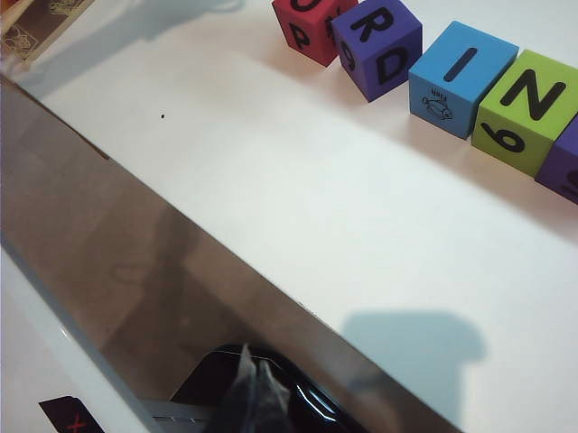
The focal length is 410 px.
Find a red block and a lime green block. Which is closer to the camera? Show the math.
Red block: pixel (303, 18), depth ≈ 33.1 cm
Lime green block: pixel (520, 121), depth ≈ 25.1 cm
Compare the depths: 25.1 < 33.1
Closer: lime green block
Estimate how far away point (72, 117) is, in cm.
44.4
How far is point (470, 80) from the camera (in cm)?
27.0
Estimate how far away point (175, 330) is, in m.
1.17
